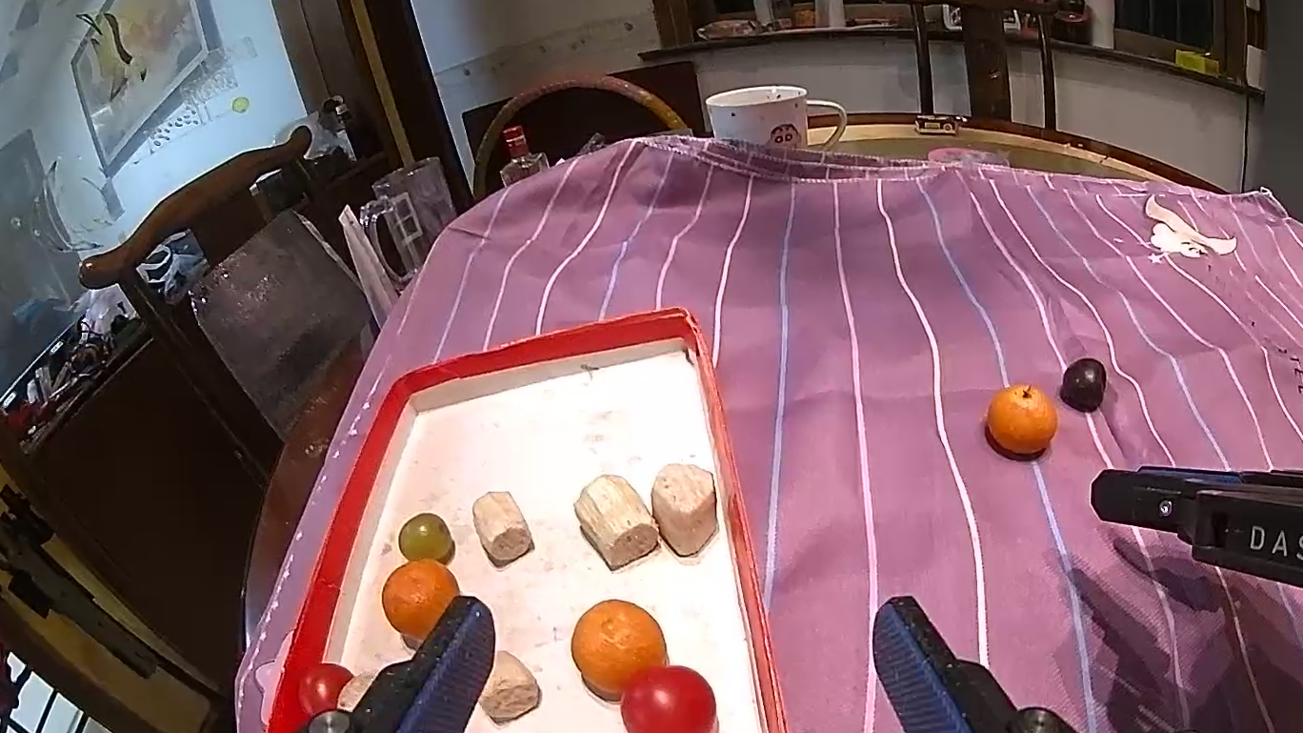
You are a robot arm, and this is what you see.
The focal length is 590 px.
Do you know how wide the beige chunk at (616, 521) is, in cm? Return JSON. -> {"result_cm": 2.9}
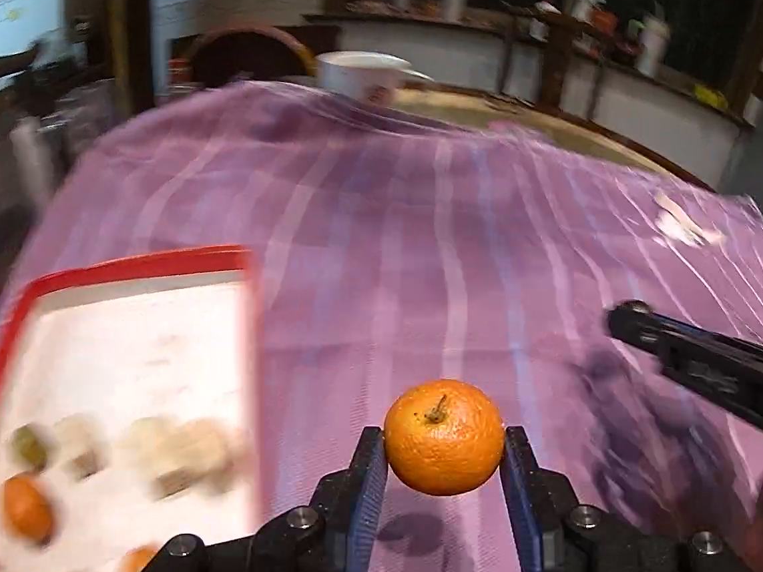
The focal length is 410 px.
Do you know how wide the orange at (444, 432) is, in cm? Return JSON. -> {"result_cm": 3.3}
